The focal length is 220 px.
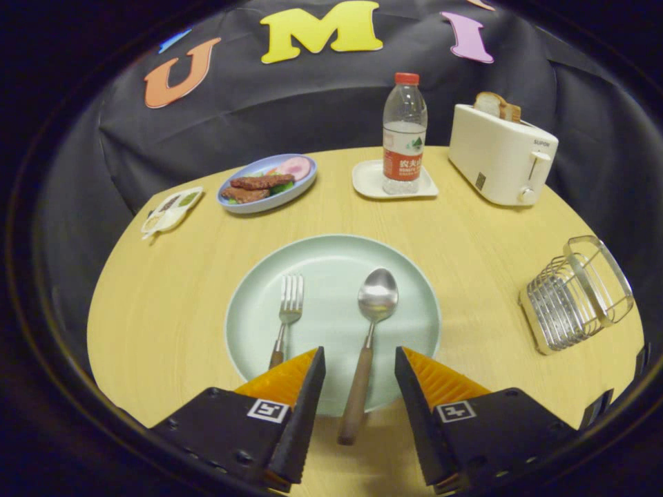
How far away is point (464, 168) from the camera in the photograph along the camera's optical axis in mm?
348

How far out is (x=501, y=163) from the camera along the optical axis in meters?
0.236

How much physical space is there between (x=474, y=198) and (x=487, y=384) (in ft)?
1.097

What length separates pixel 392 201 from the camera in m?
0.344

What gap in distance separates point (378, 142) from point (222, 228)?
54.0cm

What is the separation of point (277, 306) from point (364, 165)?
0.358 metres

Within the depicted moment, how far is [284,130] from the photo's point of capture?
22.99 inches

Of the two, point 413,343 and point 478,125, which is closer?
point 413,343

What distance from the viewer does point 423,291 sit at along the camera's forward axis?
0.200 metres

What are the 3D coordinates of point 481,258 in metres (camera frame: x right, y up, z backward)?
(0.188, -0.013, -0.235)

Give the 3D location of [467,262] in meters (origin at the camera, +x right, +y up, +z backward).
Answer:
(0.164, -0.019, -0.235)

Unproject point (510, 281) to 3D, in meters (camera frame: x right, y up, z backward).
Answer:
(0.212, -0.045, -0.200)

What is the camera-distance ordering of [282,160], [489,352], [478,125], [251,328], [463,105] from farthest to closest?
[282,160] > [463,105] > [478,125] > [251,328] > [489,352]

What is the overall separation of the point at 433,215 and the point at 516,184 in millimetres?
158

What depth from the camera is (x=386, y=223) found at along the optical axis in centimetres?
30.7

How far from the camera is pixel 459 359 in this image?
0.506 ft

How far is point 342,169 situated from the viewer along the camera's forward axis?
446 millimetres

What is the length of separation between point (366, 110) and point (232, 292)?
0.637 m

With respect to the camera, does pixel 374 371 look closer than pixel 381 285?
Yes

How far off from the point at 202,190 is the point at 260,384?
531 millimetres

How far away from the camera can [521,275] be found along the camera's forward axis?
0.202 m

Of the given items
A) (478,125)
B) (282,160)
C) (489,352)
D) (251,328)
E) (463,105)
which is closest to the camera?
(489,352)

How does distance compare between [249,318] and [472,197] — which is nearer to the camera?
[249,318]
